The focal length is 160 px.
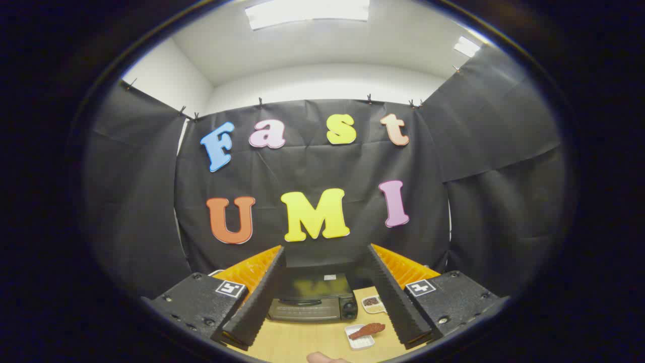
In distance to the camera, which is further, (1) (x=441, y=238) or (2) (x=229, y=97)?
(2) (x=229, y=97)

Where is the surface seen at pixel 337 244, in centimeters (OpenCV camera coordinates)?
(5.7, 36.0, 80.7)

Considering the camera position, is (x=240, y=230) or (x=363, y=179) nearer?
(x=240, y=230)

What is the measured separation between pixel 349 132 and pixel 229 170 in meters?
0.791

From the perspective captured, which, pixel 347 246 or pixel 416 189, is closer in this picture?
pixel 347 246

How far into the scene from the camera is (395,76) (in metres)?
1.334

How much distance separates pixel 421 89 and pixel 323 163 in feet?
5.332

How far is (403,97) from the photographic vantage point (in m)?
1.212

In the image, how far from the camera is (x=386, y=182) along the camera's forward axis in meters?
0.897

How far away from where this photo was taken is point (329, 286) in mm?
504

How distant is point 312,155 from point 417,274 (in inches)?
35.14

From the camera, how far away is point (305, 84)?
1308 millimetres

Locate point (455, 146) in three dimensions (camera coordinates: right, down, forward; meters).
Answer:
(0.822, -0.279, 0.763)

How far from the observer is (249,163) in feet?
2.822

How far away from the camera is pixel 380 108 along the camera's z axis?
106.1 cm

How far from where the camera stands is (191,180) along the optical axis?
2.507ft

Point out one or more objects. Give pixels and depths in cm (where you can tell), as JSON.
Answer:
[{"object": "black toaster oven", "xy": [312, 300], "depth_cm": 40.2}, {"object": "wooden table", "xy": [302, 340]}, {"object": "small white tray", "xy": [361, 342]}]

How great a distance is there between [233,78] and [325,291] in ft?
8.639
